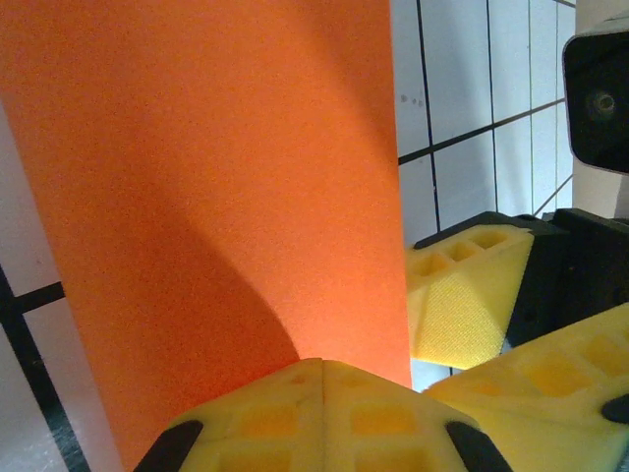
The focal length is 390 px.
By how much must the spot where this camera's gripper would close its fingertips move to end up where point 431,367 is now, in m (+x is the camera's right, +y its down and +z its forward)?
(0.072, 0.045, 0.143)

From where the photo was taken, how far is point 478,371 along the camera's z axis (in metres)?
0.09

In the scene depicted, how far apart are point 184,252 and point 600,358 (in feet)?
0.32

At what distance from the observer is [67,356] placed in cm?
9.2

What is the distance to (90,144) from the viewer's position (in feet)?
0.28

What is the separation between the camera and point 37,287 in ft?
0.28

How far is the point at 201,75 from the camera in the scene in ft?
0.30

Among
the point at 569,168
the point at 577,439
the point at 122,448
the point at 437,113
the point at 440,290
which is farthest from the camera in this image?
the point at 569,168

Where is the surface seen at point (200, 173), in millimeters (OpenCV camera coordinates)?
(-27, -16, 93)

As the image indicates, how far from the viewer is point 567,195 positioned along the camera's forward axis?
0.49m

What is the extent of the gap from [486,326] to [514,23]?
0.910 ft

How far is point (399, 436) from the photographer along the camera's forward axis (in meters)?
0.06

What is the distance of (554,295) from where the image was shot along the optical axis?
0.464 ft

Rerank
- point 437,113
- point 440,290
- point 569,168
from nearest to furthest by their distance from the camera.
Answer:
1. point 440,290
2. point 437,113
3. point 569,168

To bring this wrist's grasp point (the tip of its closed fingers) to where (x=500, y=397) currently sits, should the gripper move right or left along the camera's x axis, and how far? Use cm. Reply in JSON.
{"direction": "right", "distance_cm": 3.9}

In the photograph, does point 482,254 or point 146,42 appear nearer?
point 146,42

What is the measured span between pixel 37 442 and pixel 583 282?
0.548 feet

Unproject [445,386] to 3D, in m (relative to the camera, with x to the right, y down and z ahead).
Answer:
(0.030, 0.034, 0.088)

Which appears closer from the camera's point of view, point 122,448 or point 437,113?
point 122,448

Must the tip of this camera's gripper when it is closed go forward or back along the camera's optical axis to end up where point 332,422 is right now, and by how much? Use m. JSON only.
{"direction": "back", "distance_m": 0.030}

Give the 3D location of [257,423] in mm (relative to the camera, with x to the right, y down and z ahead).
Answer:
(-10, 34, 71)

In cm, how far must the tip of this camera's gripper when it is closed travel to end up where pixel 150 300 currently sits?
4.5

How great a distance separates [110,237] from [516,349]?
0.324 feet

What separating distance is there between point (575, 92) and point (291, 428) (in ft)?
0.42

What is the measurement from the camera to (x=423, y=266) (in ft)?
0.44

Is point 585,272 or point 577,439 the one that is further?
point 585,272
